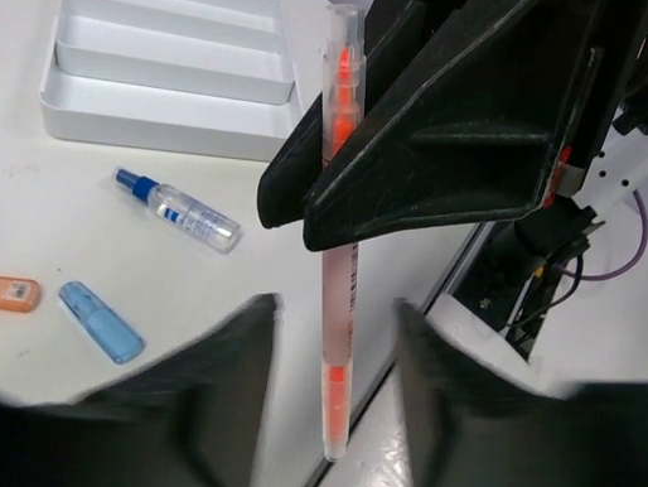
1. Next: the blue capsule at (101,322) or point (169,52), which is closer to the camera? Format: JSON
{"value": "blue capsule at (101,322)"}
2. Is point (522,252) nearer to the camera than point (430,183), or the other way round? Format: JSON
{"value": "point (430,183)"}
3. How far does the camera sit from point (526,371) in cm? No need to be exact. Format: JSON
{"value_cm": 54}
4. Which is nearer to the camera, would you say: point (208,405) or point (141,322)? Format: JSON
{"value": "point (208,405)"}
5. Give me the range from the camera to point (459,371). In cm, please. No need to be exact. Format: JSON
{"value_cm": 9}
6. How far is the blue capsule at (101,322) located from point (526,371) in cm? No need to be exact. Format: JSON
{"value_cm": 44}
